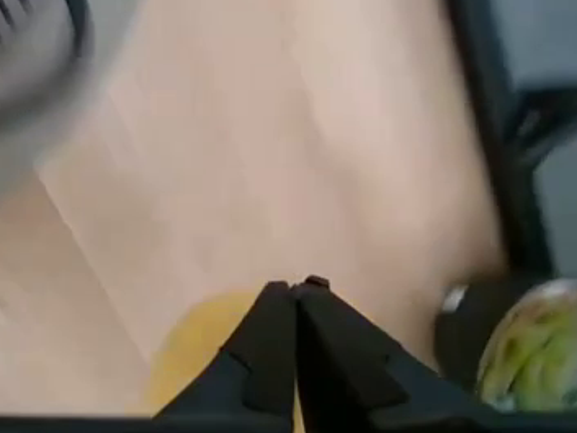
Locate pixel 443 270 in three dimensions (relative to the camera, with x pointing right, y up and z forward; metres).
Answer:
(0.102, -0.036, 0.364)

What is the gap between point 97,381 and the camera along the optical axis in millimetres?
264

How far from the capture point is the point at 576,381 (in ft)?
1.03

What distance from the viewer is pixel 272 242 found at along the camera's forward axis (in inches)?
11.67

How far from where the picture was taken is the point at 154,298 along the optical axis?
27.0cm

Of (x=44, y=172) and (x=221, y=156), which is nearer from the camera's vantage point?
(x=44, y=172)

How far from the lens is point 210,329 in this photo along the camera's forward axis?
0.29 metres

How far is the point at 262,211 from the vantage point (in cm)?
29.0

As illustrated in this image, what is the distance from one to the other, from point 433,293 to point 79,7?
0.28 metres

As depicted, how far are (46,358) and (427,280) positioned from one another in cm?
24.0

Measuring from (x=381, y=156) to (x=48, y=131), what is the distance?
18.7 cm

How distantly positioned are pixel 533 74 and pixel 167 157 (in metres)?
0.26

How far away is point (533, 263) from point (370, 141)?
0.15 metres

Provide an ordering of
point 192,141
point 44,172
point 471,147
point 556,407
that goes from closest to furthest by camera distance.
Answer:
point 44,172 < point 192,141 < point 556,407 < point 471,147

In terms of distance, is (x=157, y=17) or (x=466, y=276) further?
(x=466, y=276)

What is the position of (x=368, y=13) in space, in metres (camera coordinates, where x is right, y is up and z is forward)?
(0.043, 0.111, 0.297)

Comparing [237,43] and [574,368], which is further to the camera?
[574,368]

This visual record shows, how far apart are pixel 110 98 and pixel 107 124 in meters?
0.01

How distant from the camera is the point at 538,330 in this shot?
0.31 metres

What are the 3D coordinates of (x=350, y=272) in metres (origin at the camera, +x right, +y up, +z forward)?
(0.037, -0.034, 0.327)

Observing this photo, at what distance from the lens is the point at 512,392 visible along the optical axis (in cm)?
31.1

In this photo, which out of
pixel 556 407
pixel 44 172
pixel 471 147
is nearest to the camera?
pixel 44 172

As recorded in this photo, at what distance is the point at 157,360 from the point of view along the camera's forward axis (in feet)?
0.91
